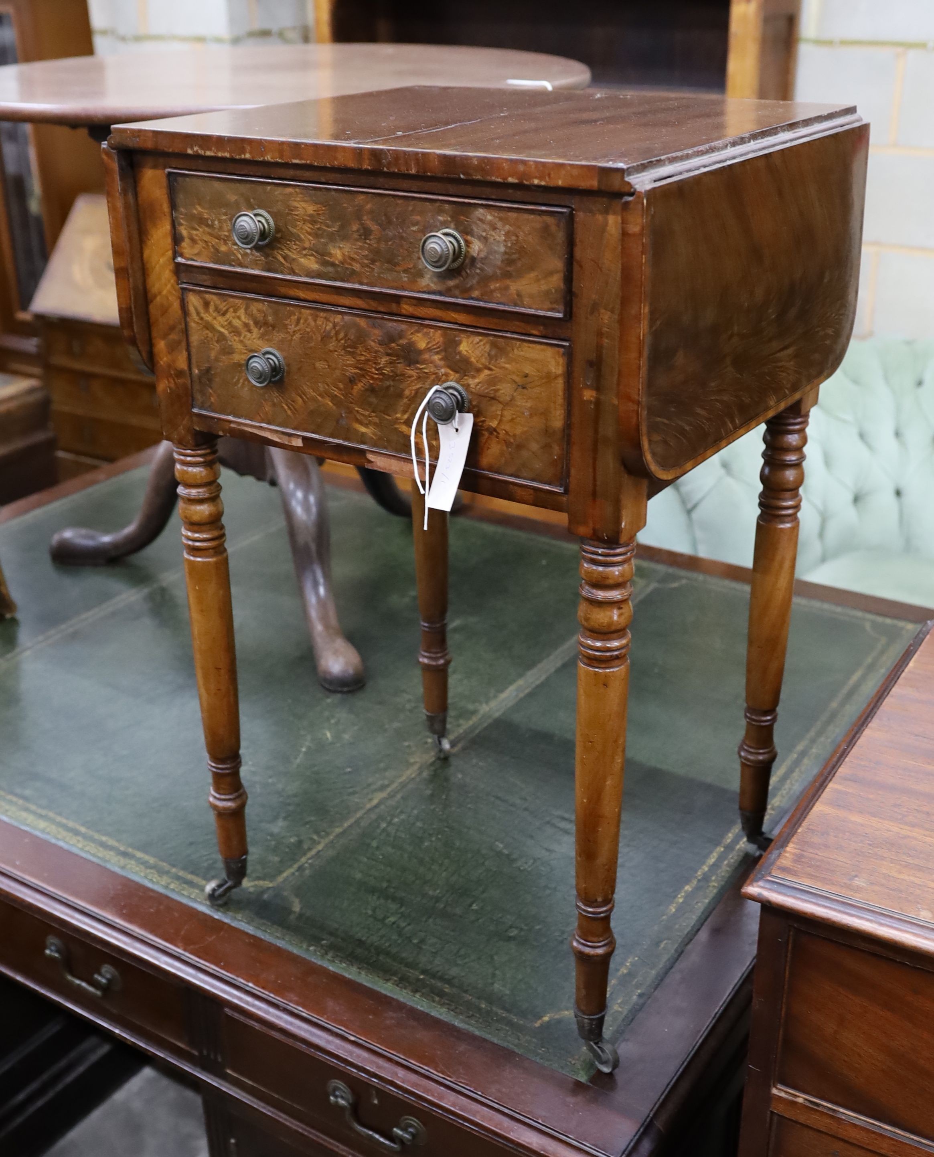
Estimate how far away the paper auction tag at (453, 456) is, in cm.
95.8
